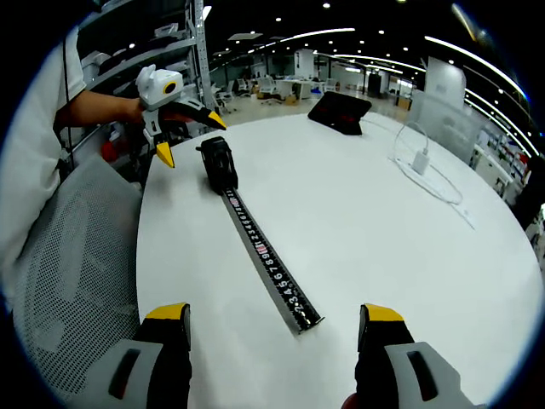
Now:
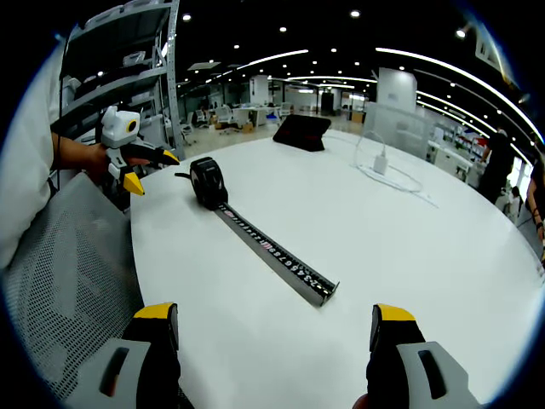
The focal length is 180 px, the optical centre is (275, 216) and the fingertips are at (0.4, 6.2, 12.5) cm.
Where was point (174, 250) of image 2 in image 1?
[174, 238]
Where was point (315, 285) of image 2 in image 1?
[299, 310]
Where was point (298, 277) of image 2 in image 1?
[283, 297]
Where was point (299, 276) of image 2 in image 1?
[284, 296]
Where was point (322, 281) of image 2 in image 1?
[308, 308]
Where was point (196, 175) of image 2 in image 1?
[204, 156]
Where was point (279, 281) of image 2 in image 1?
[264, 294]
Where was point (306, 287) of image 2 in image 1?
[288, 311]
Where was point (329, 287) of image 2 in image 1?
[314, 317]
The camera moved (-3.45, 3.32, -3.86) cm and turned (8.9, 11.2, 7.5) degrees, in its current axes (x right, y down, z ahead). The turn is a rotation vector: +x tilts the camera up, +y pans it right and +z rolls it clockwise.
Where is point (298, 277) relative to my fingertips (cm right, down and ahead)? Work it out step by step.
Match in image 1: (283, 297)
Lens distortion: small
Without the rotation = (283, 297) rotated by (-8.9, -11.2, -7.5) degrees = (260, 334)
Shift in y = 334 - 277 = 57 px
Pixels from centre = 334 - 216 = 118 px
Depth = (focal length * move down - pixels from centre * move ahead) / shift = (180 * 3.32 - 118 * (-3.86)) / 57 = (597.6 - (-455.48)) / 57 = 1053.08 / 57 = 18.5 cm
Right of the camera ~ 2.5 cm
Down from the camera ~ 6.4 cm
Offset = (right, down, depth) - fingertips = (2.5, 6.4, 18.5) - (0.4, 6.2, 12.5) = (2.1, 0.2, 6.0) cm
Would closing now pinch that exact spot? no
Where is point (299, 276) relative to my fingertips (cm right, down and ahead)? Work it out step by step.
Match in image 1: (284, 296)
Lens distortion: small
Without the rotation = (284, 296) rotated by (-8.9, -11.2, -7.5) degrees = (261, 333)
Shift in y = 333 - 276 = 57 px
Pixels from centre = 333 - 216 = 117 px
Depth = (focal length * move down - pixels from centre * move ahead) / shift = (180 * 3.32 - 117 * (-3.86)) / 57 = (597.6 - (-451.62)) / 57 = 1049.22 / 57 = 18.4 cm
Right of the camera ~ 2.6 cm
Down from the camera ~ 6.4 cm
Offset = (right, down, depth) - fingertips = (2.6, 6.4, 18.4) - (0.4, 6.2, 12.5) = (2.2, 0.2, 5.9) cm
Would closing now pinch that exact spot? no
